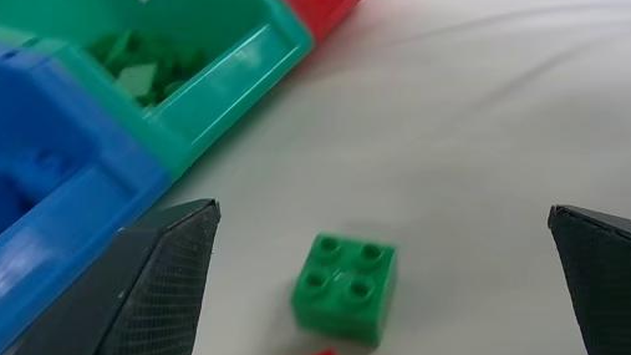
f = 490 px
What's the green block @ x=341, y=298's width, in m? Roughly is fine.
0.03 m
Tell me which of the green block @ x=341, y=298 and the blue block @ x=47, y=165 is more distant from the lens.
the blue block
